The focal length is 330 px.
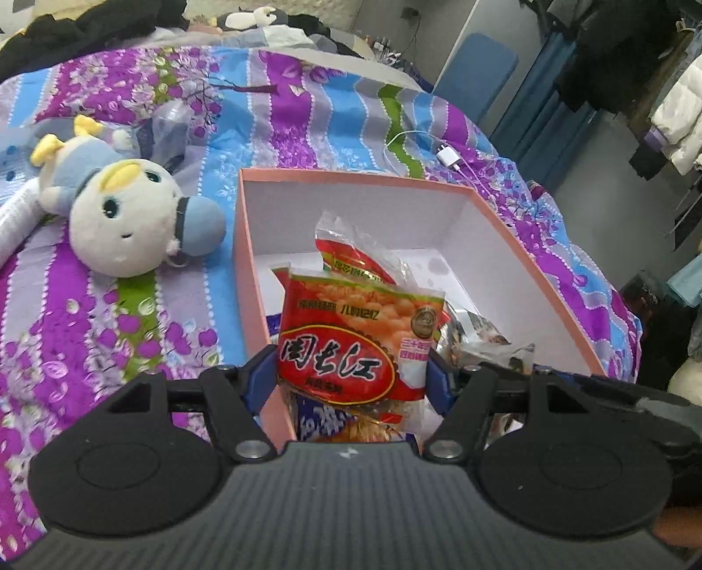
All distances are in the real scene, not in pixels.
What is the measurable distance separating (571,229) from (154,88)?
7.892 ft

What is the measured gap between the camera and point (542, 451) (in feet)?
0.171

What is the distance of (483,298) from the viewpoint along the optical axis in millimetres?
420

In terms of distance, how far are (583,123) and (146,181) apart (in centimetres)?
226.5

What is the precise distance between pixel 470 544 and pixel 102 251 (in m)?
0.338

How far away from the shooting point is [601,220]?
5.528ft

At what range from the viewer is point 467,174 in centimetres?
72.9

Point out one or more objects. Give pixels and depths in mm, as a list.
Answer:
- red snack packet (347,342): 127 mm
- white charger (448,156): 724 mm
- pink box (517,292): 365 mm
- striped floral bedspread (132,307): 277 mm
- plush toy (132,215): 252 mm

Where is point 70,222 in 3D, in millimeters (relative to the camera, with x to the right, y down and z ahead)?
(-285, -53, 240)

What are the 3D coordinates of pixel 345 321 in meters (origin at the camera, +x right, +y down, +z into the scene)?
(-0.002, 0.018, 0.129)

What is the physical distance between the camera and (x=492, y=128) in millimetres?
2088

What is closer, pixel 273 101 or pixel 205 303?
pixel 205 303

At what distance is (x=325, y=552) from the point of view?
0.035 metres

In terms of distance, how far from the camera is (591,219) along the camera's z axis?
175.7 cm

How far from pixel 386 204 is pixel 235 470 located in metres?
0.368

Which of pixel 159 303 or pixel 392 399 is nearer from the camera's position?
pixel 392 399

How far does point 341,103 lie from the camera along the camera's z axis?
58.7 centimetres

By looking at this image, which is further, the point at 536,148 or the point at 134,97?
the point at 536,148
